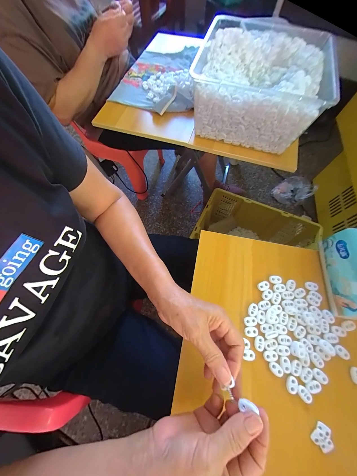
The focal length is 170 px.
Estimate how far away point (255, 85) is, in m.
0.39
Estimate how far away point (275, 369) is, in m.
0.26
